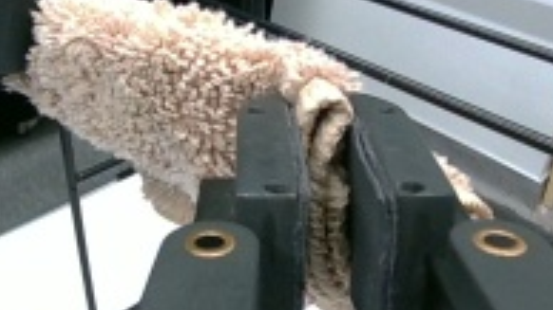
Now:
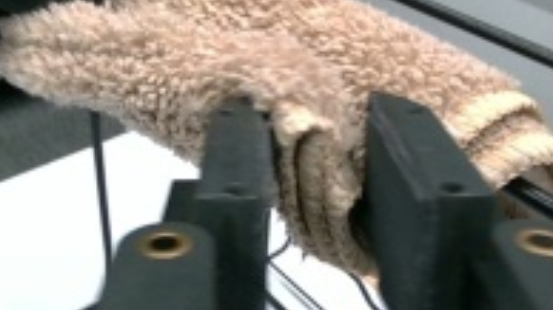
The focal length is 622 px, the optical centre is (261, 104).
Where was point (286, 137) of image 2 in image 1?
moved
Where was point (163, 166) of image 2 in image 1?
[149, 219]
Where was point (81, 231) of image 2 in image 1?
[68, 293]
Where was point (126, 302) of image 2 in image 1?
on the gripper
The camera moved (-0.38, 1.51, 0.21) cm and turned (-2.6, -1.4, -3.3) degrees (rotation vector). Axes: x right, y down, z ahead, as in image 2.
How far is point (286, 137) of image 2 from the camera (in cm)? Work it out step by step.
Same point in image 1: it moved, so can't triangulate
Depth by eye: about 9.7 cm
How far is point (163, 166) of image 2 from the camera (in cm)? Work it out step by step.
Same point in image 1: (149, 219)
Lens distortion: small
With the camera's turn undone = (149, 219) rotated by (2.6, 1.4, 3.3) degrees = (160, 184)
Disparity in y = 184 - 166 = 18 px
Pixels from centre = 184 - 104 = 80 px
Depth = (focal length * move down - pixels from centre * move ahead) / disparity = (622 * 1.51 - 80 * 0.21) / 18 = (939.22 - 16.8) / 18 = 922.42 / 18 = 51.2 cm
